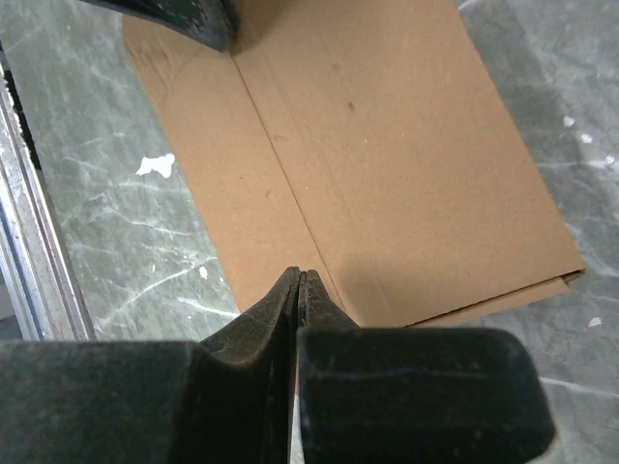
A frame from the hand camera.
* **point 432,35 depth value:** 5.4 inches.
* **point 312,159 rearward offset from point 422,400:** 5.2 inches.
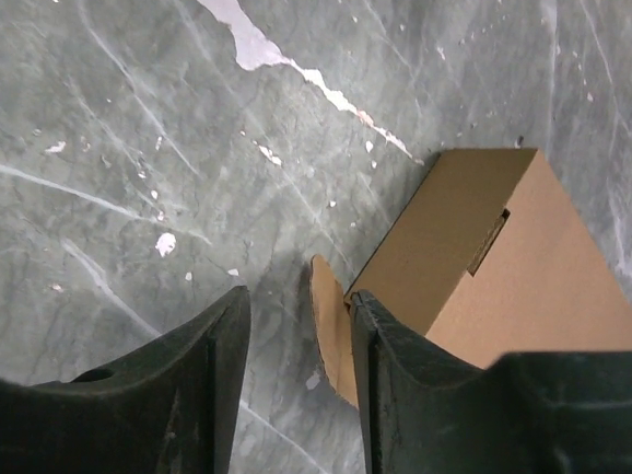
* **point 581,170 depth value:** 10.8 inches.
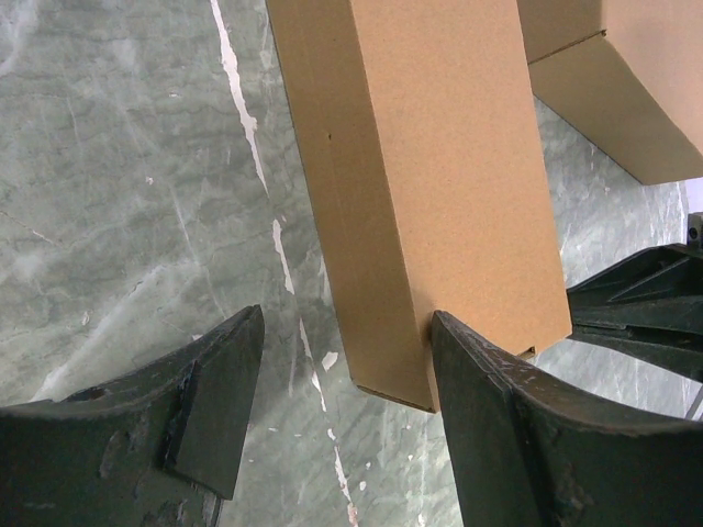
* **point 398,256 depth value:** 5.7 inches.
